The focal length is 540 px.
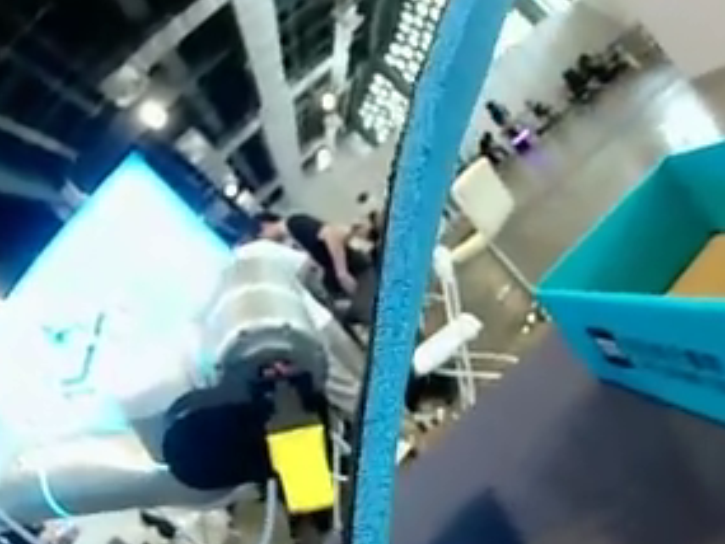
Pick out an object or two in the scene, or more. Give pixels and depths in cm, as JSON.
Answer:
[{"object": "insole", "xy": [413, 222], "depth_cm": 7.4}]

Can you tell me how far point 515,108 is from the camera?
6993 millimetres

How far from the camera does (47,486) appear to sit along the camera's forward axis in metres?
0.408

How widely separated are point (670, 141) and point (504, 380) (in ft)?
13.136

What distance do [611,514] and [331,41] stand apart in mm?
8315

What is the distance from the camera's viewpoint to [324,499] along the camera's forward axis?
8.74 inches

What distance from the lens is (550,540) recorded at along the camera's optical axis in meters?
0.438

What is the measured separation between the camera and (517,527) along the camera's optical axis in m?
0.494

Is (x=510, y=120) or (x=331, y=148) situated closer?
(x=510, y=120)

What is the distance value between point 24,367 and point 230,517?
286.5 centimetres

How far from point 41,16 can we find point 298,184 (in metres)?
4.413

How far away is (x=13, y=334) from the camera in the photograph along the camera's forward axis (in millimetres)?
1574

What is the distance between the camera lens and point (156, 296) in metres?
1.645

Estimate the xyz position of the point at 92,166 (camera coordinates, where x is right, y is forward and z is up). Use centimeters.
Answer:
(-330.9, 607.5, 150.1)

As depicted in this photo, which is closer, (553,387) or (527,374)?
(553,387)

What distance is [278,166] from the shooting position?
7810mm

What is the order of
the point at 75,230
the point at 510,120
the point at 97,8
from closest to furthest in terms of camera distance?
the point at 75,230, the point at 97,8, the point at 510,120

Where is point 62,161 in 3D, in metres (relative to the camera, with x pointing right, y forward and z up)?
(-3.497, 5.622, 1.526)
